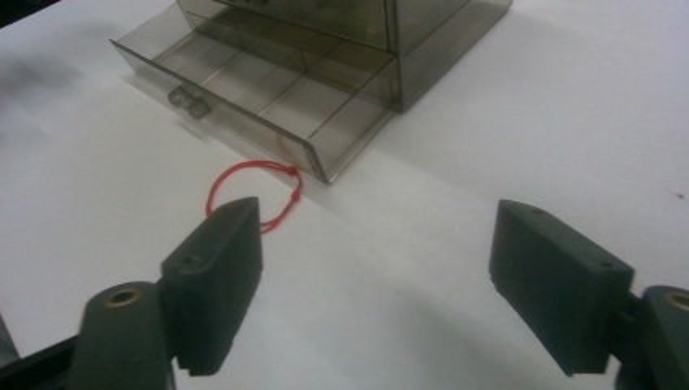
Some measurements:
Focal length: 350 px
<question>How much distance separates the camera from the surface at (233, 117)? Measure in centimetres.</question>
<answer>20.4 cm.</answer>
<question>Which one is closer up, the surface at (290, 288) or the surface at (494, 364)?</question>
<answer>The surface at (494, 364) is closer to the camera.</answer>
<question>Let me know how far beyond the surface at (615, 320) the surface at (485, 283) sits along the viewing direction. Measure in centimetres.</question>
<answer>Roughly 7.6 cm farther from the camera.</answer>
